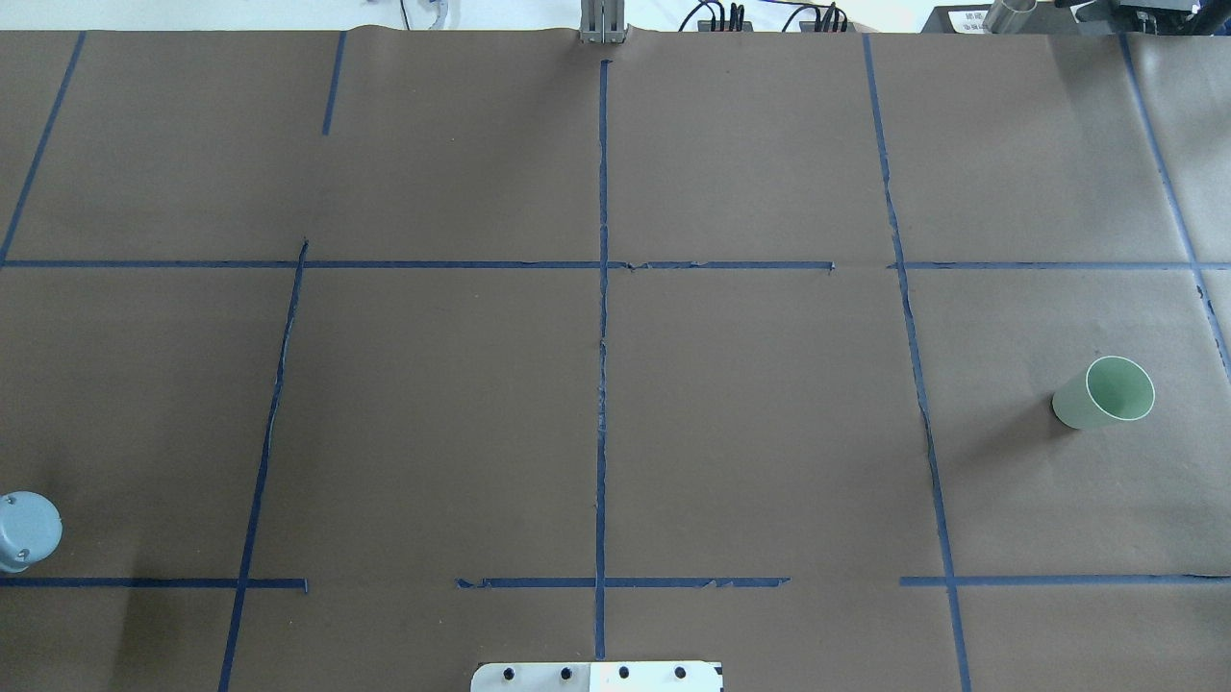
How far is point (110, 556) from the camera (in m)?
0.76
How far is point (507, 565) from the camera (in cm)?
76.1
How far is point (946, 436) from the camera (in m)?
0.82
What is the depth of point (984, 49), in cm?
103.3
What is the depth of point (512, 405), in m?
0.83
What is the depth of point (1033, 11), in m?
1.08
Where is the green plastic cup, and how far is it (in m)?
(1114, 389), 0.802 m
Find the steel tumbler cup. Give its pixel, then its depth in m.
(1000, 18), 1.078 m
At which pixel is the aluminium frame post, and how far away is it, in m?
(602, 21), 0.992 m
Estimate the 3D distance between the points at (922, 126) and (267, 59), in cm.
99.0
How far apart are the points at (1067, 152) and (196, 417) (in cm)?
123.7
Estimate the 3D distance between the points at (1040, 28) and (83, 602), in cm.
153.4
